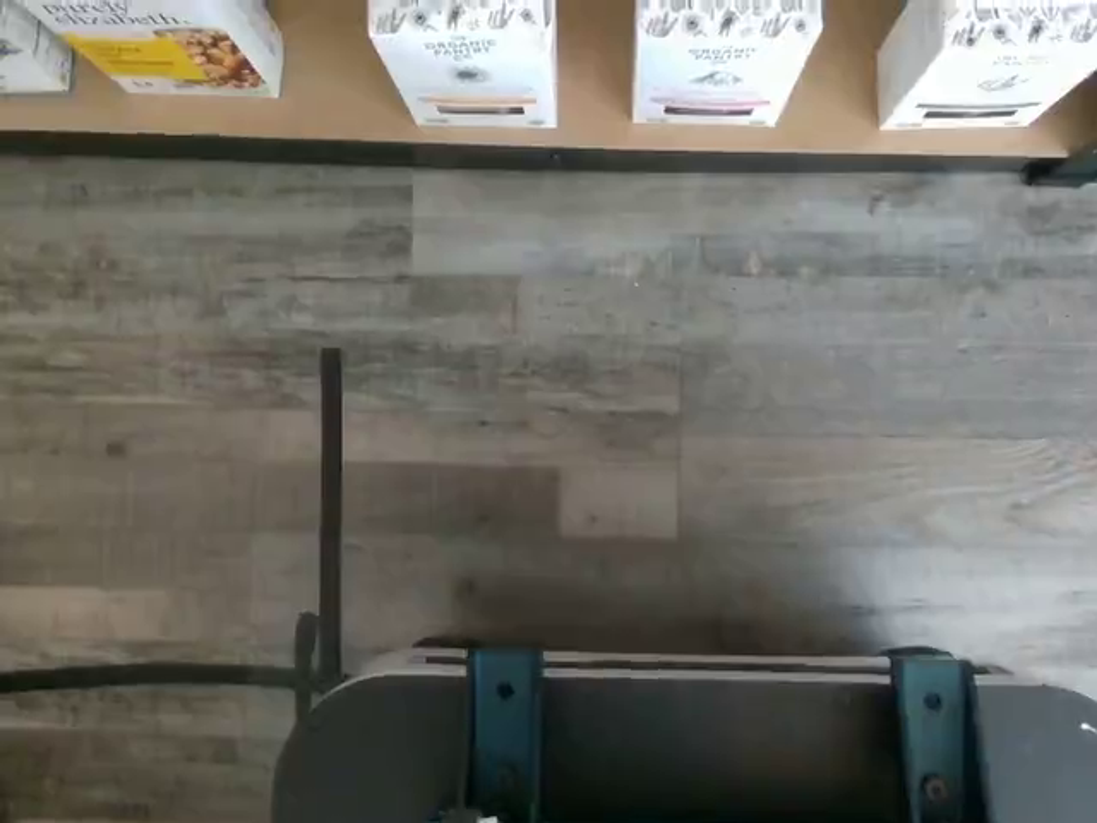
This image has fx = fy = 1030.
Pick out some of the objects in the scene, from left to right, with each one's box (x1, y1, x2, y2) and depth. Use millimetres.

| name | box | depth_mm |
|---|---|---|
| white tea box | [22, 0, 283, 96] | 776 |
| white tea box | [367, 0, 557, 127] | 738 |
| white tea box | [632, 0, 823, 127] | 727 |
| white tea box | [878, 0, 1097, 130] | 717 |

